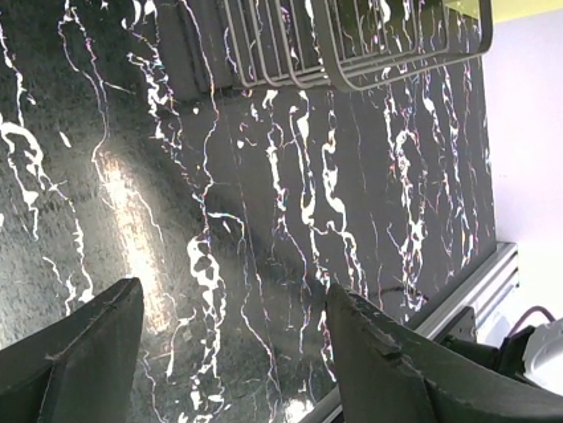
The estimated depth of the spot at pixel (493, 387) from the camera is 77 millimetres.
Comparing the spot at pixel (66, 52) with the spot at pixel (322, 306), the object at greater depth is the spot at pixel (322, 306).
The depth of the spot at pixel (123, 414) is 124 millimetres.
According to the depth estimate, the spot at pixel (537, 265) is 893 millimetres from the camera.
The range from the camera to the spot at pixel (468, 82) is 727 millimetres.
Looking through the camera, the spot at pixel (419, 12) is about 615 millimetres away.
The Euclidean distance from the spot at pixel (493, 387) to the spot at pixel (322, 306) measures 416 millimetres.
